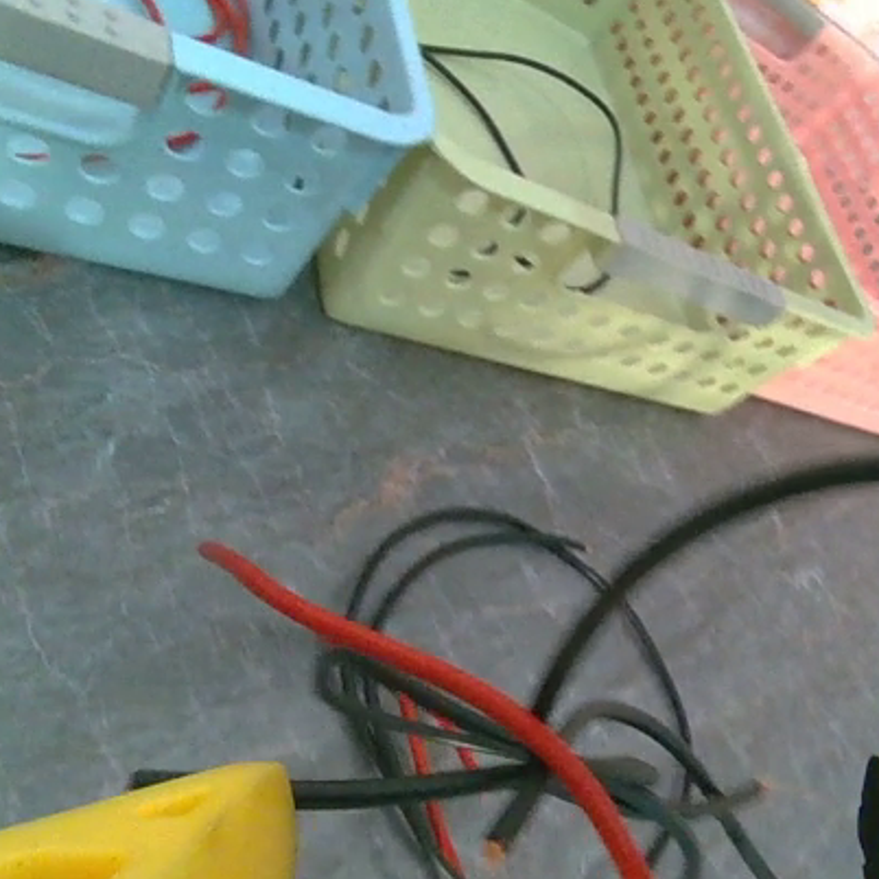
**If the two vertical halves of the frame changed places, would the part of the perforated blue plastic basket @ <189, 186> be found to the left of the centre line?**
no

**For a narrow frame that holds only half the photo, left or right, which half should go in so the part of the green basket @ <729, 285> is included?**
right

